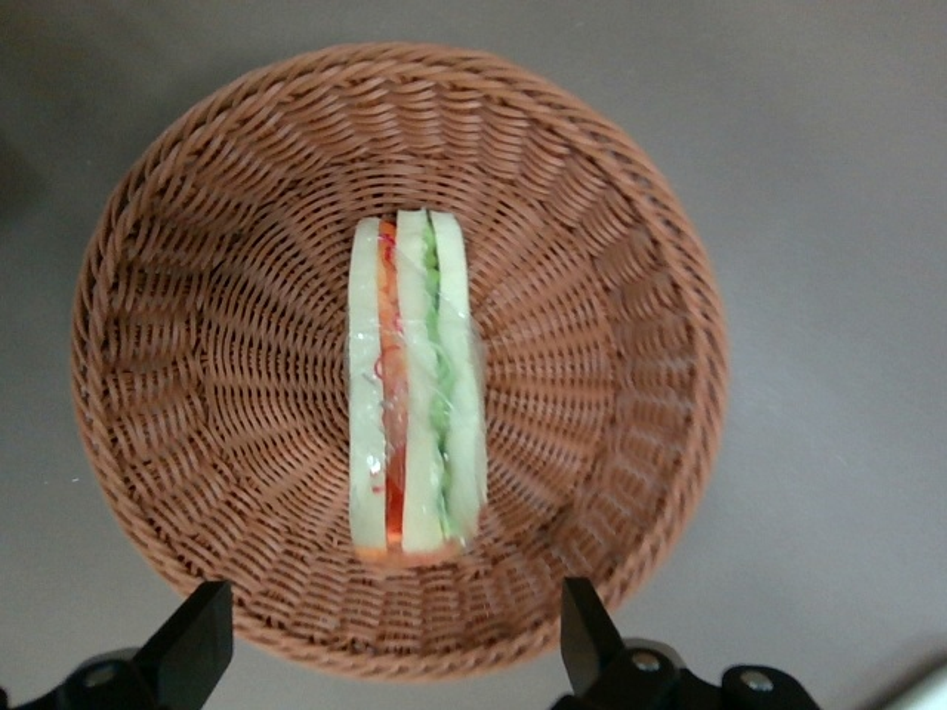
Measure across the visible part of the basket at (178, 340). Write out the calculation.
Actual size ≈ 29.2 cm
Edge pixels: (120, 525), (673, 198)
Size in pixels = √((673 − 120)² + (525 − 198)²) = 642 px
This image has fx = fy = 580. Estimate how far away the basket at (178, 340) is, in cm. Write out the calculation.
Distance from the camera = focal length × actual size ÷ size in pixels = 580 × 29.2 ÷ 642 = 26.4 cm
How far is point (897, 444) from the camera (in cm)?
32.0
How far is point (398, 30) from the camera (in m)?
0.279
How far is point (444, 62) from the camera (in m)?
0.232
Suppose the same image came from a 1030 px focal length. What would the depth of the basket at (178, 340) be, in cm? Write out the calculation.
Distance from the camera = focal length × actual size ÷ size in pixels = 1030 × 29.2 ÷ 642 = 46.8 cm
